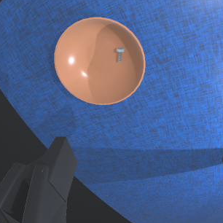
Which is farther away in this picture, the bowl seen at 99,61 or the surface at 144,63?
the bowl seen at 99,61
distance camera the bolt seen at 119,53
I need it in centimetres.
32.3 centimetres
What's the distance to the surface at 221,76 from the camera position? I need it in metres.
0.323 metres
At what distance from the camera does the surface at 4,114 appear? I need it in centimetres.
190.4 centimetres
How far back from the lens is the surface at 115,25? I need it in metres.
0.278 metres
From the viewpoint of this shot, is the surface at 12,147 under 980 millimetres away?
no
